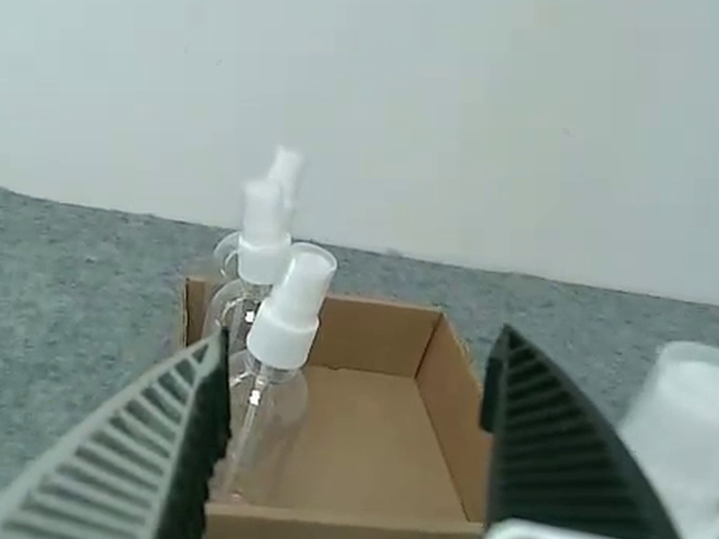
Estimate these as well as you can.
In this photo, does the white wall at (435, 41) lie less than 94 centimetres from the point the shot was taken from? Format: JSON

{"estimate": true}

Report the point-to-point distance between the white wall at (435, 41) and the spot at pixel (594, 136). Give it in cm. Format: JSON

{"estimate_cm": 16.5}

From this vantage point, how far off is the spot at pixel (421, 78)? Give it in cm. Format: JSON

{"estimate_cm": 55.7}

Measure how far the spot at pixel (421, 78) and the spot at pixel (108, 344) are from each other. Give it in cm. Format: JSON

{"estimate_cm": 31.3}

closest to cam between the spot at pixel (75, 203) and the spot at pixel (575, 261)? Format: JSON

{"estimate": "spot at pixel (75, 203)"}

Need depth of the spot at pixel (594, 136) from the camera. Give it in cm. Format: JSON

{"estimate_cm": 60.4}

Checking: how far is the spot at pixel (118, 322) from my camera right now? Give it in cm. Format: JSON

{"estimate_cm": 44.2}

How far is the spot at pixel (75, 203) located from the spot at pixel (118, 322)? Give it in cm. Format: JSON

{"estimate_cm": 18.9}

